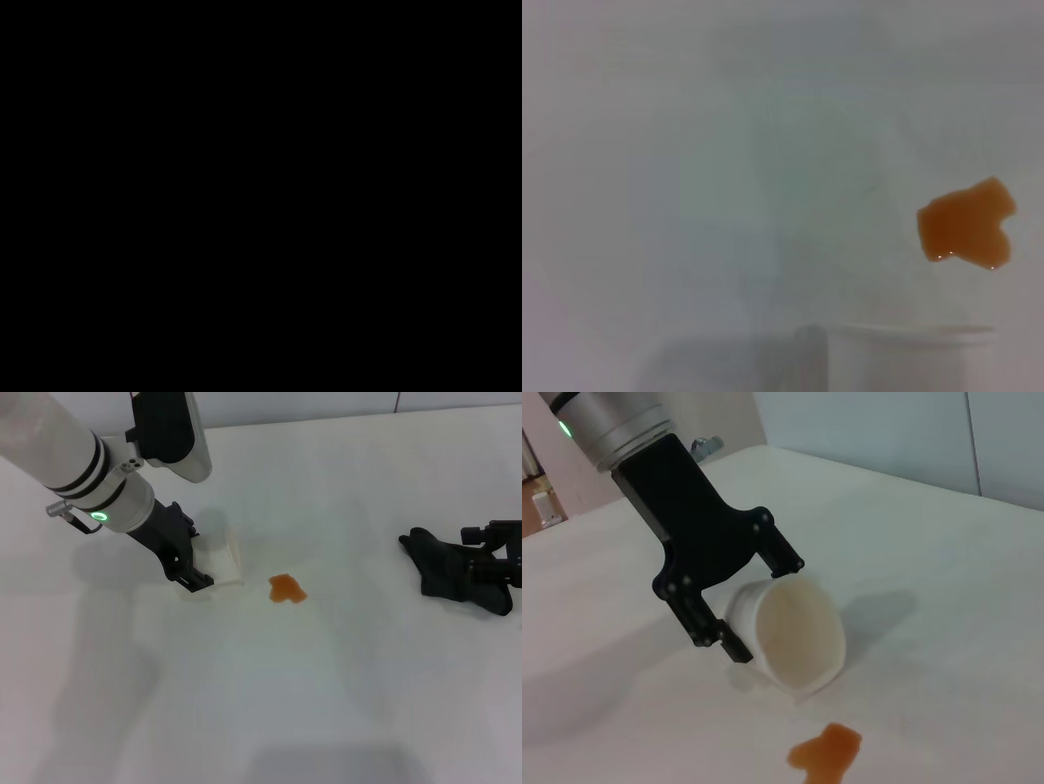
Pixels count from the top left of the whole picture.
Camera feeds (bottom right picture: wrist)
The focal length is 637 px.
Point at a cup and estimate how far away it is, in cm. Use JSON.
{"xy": [790, 637], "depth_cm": 42.6}
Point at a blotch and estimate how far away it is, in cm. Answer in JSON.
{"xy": [825, 748], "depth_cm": 37.6}
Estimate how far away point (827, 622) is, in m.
0.437
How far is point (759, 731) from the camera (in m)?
0.402
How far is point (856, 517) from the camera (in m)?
0.661
